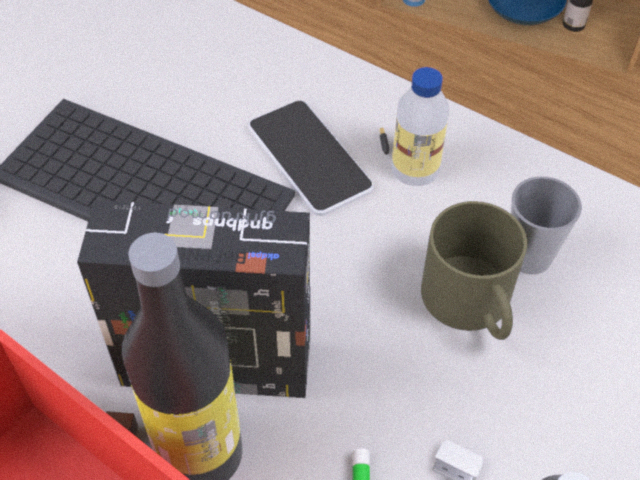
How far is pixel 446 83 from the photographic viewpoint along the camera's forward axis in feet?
6.997

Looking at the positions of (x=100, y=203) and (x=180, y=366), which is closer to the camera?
(x=180, y=366)

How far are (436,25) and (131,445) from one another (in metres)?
1.748

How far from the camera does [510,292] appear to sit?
0.873 metres

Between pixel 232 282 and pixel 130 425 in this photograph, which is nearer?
pixel 232 282

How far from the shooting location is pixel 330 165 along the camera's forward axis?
1.014 metres

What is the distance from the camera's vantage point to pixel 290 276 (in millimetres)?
696

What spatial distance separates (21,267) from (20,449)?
202mm

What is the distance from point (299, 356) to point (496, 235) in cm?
24.3

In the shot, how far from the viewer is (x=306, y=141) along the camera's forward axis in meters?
1.035

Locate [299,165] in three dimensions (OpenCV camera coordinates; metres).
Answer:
(-0.022, -0.081, 1.013)

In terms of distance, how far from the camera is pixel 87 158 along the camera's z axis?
1.006 metres

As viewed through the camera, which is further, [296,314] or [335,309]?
[335,309]

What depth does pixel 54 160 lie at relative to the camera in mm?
1008

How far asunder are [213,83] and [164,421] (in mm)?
520

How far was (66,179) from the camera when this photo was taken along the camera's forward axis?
3.242 ft

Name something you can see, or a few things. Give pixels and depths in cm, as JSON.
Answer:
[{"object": "mug", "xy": [473, 252], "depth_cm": 93.9}, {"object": "keyboard", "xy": [125, 168], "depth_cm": 99.8}]

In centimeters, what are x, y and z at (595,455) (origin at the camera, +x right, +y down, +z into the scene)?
(24.4, 19.1, 82.3)
